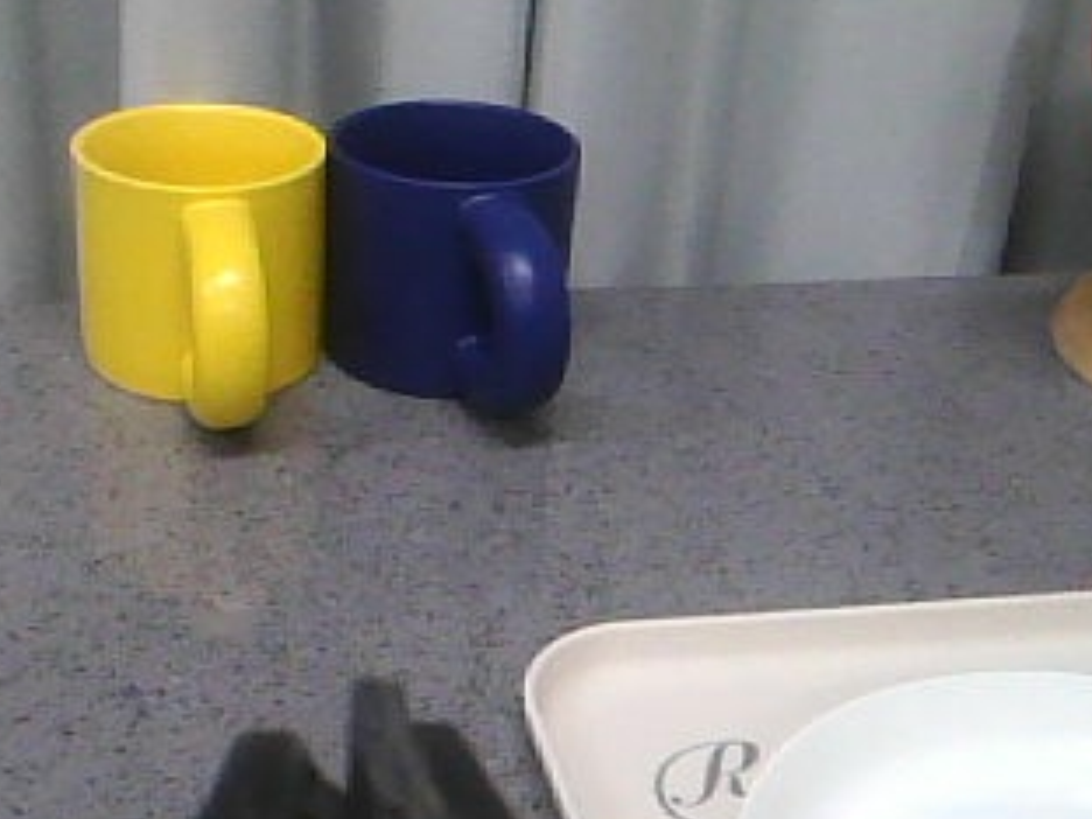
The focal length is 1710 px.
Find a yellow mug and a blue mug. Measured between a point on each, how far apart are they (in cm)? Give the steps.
Yellow mug: at (201, 194), depth: about 56.1 cm
Blue mug: at (449, 194), depth: about 56.6 cm
Difference in the image plane: about 8.2 cm
Depth difference = 56.6 - 56.1 = 0.5 cm
Total distance = sqrt(difference in the image plane^2 + depth difference^2) = sqrt(8.2^2 + 0.5^2) = 8.2 cm
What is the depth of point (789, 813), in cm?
40.0
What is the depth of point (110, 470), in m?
0.557
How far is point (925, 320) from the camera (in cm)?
66.8
